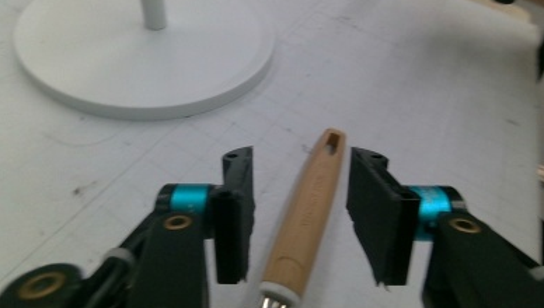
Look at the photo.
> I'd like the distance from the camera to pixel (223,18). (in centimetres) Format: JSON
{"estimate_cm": 28.6}
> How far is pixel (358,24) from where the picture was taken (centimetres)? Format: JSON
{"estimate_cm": 33.8}
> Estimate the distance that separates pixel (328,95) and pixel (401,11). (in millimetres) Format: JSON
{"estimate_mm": 203}
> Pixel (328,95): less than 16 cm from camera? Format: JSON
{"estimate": false}
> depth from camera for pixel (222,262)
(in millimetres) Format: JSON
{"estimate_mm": 80}
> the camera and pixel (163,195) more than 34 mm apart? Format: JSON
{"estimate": true}
